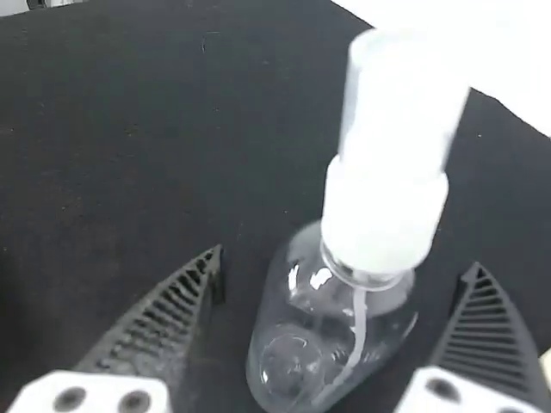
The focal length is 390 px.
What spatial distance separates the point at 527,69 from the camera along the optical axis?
1.020 feet

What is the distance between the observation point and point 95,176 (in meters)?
0.23

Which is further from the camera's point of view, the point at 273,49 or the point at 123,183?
the point at 273,49

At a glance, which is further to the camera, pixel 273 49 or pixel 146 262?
pixel 273 49

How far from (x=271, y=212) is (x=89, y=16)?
0.24 m

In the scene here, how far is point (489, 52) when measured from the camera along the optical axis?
327mm

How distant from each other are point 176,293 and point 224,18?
296mm

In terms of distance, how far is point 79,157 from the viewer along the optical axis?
234 millimetres

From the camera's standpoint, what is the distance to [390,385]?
16.8 centimetres

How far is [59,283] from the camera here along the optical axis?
0.613ft

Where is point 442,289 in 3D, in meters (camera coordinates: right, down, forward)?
(0.086, 0.045, 0.196)

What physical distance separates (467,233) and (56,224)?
0.729 ft

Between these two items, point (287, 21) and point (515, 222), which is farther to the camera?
point (287, 21)

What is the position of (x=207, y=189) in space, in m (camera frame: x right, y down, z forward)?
(-0.036, -0.006, 0.225)

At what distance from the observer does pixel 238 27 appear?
1.091 ft

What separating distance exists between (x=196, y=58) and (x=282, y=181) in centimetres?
13.8

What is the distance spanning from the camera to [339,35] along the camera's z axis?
33.6 centimetres

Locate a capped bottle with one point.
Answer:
(379,216)
